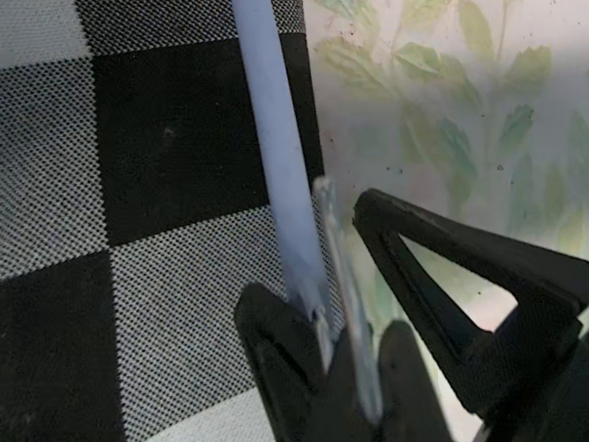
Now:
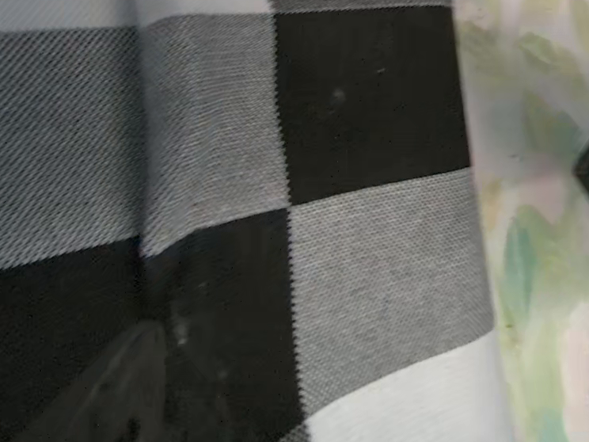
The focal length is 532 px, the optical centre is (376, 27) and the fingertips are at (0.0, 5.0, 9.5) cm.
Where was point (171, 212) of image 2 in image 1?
out of view
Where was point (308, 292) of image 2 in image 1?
[134, 328]
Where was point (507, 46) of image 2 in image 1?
[383, 59]
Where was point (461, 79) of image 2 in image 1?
[316, 102]
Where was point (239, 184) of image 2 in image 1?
[51, 232]
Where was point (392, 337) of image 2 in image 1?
[230, 363]
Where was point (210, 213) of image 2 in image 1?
[18, 263]
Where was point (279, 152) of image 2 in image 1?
[97, 195]
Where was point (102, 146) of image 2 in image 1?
out of view
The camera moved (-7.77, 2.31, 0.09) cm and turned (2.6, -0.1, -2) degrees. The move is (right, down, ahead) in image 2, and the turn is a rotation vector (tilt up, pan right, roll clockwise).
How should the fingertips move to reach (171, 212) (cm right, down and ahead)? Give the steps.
Same point in image 1: out of view, so can't triangulate
Estimated depth ~ 19.3 cm
Right of the camera ~ -7.4 cm
Down from the camera ~ 6.2 cm
From the fingertips = (right, down, depth) - fingertips = (-7.4, 6.2, 19.3) - (0.0, 5.0, 9.5) = (-7.4, 1.2, 9.8) cm
Between the fingers? no
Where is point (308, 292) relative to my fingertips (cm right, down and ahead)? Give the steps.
Same point in image 1: (134, 328)
Lens distortion: small
Corrected for the turn = (134, 328) rotated by (-2.6, 0.1, 2) degrees = (118, 351)
Disparity in x = 118 - 308 = -190 px
Pixels from centre = 118 - 376 = -258 px
Depth = (focal length * move right - pixels from centre * move ahead) / disparity = (532 * (-7.77) - (-258) * 0.09) / (-190) = (-4133.64 - (-23.22)) / (-190) = -4110.42 / (-190) = 21.6 cm
Right of the camera ~ -2.8 cm
Down from the camera ~ 10.0 cm
From the fingertips = (right, down, depth) - fingertips = (-2.8, 10.0, 21.6) - (0.0, 5.0, 9.5) = (-2.8, 5.0, 12.1) cm
Between the fingers? no
